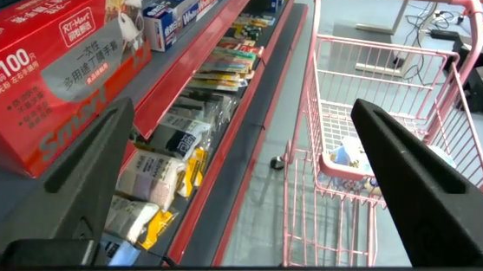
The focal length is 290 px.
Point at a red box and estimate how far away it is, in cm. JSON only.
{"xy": [45, 59], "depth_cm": 26.2}
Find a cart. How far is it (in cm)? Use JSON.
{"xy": [330, 209], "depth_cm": 126.3}
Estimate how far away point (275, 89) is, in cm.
164.5
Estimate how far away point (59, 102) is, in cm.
28.8
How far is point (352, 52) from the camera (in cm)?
214.1
